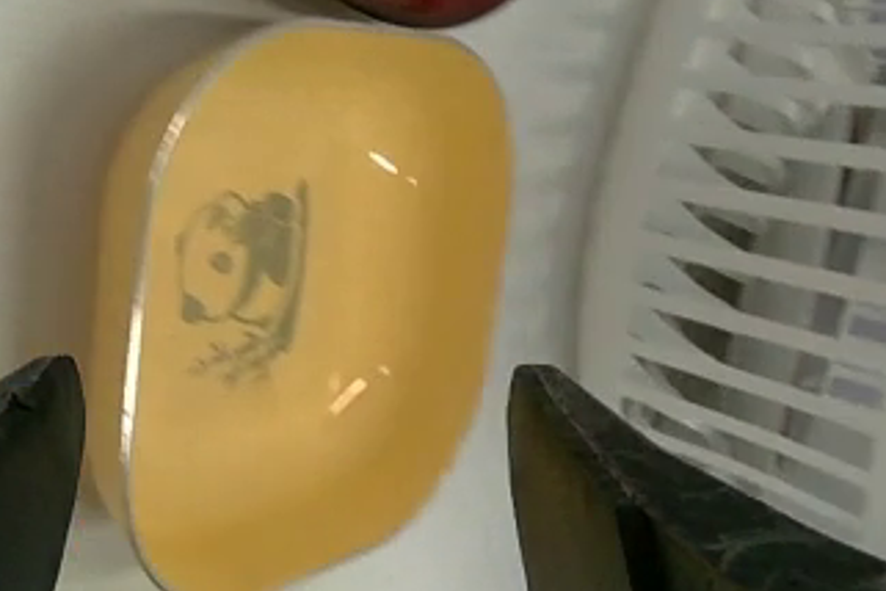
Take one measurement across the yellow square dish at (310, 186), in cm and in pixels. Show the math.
True size ≈ 14.2 cm
Edge pixels: (268, 588), (324, 22)
Size in pixels = √((324 − 268)² + (588 − 22)²) = 569 px
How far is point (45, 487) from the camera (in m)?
0.133
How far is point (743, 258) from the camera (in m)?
0.392
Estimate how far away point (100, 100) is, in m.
0.248
